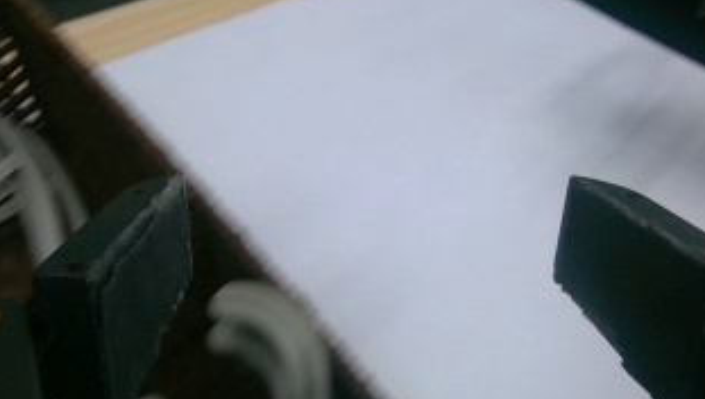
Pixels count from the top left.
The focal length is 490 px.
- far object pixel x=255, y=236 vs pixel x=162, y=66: Pixel x=162, y=66.
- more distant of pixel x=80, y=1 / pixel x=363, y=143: Pixel x=80, y=1.
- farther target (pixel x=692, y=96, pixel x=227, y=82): Pixel x=692, y=96.
